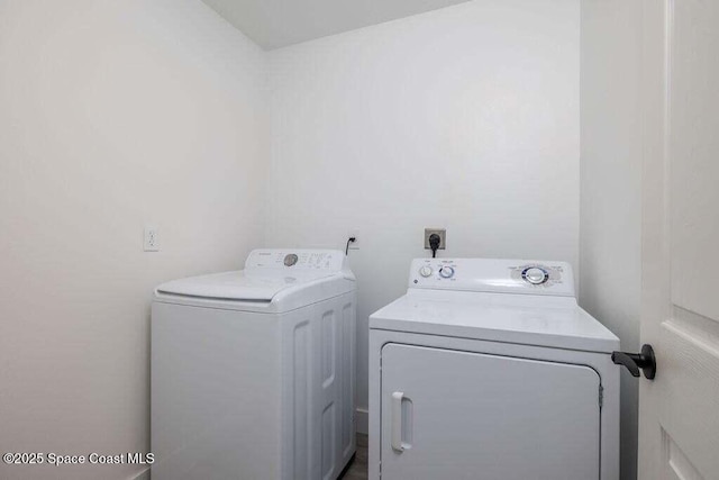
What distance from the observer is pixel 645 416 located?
0.64 meters

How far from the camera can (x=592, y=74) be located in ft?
4.58

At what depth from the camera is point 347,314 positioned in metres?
1.64

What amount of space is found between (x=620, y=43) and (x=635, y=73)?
0.22m

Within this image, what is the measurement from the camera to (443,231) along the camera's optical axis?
1770 millimetres

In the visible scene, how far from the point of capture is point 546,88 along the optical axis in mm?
1621

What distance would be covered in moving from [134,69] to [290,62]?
1.00 metres

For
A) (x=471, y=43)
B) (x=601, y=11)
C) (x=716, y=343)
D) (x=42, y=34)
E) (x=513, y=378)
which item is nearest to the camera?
(x=716, y=343)

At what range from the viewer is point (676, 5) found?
0.53m

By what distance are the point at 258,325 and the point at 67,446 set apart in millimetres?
804

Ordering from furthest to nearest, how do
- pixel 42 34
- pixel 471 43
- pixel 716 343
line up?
pixel 471 43, pixel 42 34, pixel 716 343

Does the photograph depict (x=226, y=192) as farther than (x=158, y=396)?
Yes

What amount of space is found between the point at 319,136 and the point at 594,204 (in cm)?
149

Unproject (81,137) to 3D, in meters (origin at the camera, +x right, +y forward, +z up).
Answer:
(-1.02, 1.21, 0.37)

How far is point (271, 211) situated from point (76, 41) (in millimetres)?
1211

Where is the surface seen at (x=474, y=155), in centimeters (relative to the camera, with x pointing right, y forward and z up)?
(60, 174, 44)

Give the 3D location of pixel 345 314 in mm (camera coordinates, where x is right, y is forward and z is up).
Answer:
(-68, 1614, -361)

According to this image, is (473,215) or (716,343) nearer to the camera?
(716,343)

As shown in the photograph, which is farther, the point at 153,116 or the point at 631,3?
the point at 153,116

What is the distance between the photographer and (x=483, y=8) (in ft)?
5.65

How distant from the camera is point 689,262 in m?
0.50

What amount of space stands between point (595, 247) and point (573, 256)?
0.22 meters

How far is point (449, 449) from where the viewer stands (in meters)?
0.97
